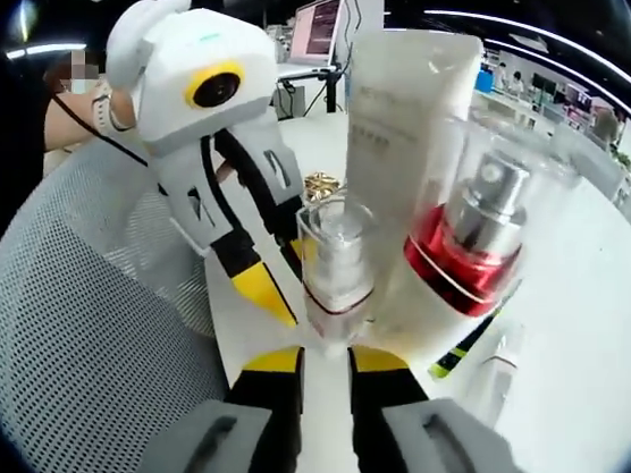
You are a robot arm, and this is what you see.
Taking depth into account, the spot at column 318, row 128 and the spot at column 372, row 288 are 48 cm apart.
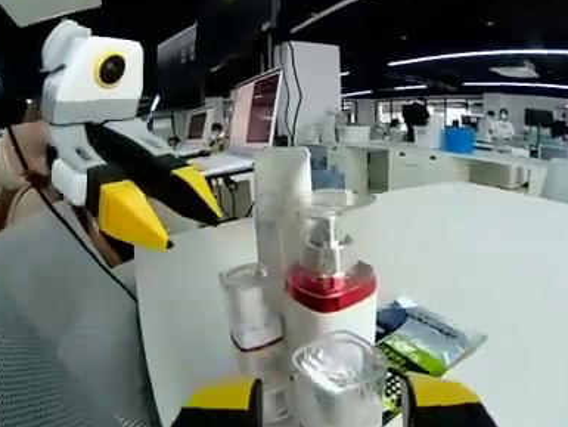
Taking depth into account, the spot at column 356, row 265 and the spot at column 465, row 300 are 26 cm apart.
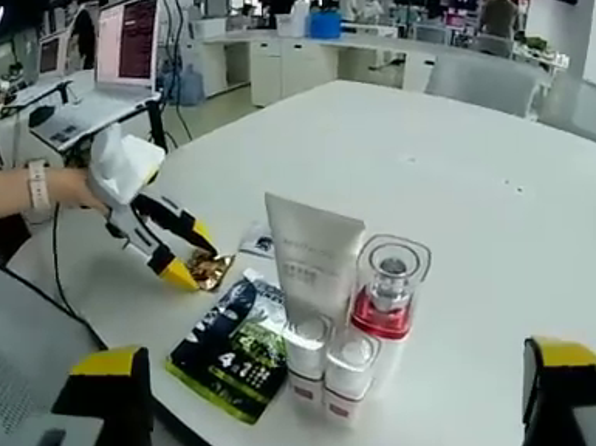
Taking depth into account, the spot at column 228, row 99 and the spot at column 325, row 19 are 145 cm apart.
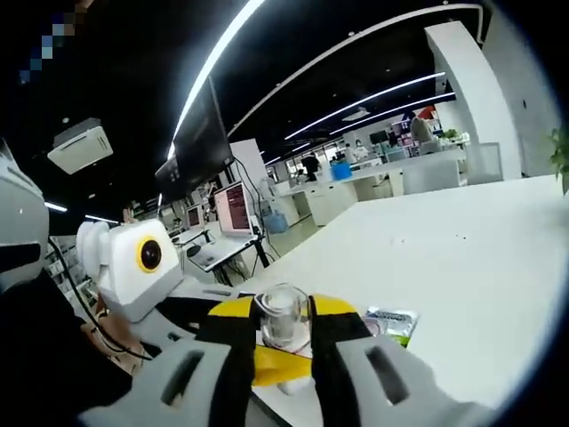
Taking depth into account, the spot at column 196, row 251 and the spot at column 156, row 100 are 232 cm apart.
